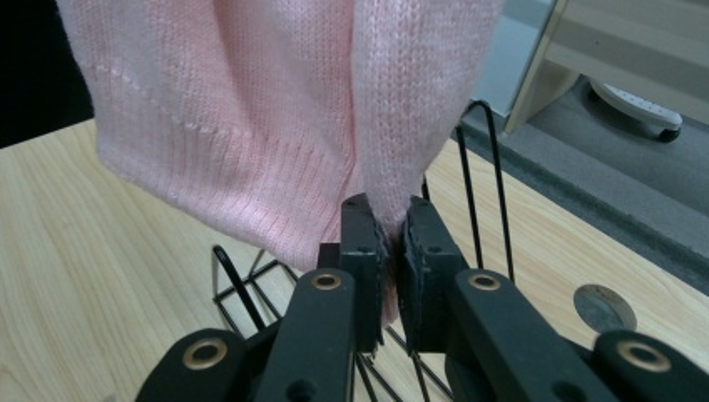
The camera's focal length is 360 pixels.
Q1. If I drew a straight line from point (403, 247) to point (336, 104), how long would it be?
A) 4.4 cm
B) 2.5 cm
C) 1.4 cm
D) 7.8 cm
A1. A)

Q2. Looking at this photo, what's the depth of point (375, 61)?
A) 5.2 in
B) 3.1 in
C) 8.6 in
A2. B)

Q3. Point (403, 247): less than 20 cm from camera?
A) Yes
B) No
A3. A)

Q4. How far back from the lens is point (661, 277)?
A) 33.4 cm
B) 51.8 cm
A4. A)

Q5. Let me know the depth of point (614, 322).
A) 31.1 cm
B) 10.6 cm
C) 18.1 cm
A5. A)

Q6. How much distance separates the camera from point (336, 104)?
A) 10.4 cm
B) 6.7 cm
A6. A)

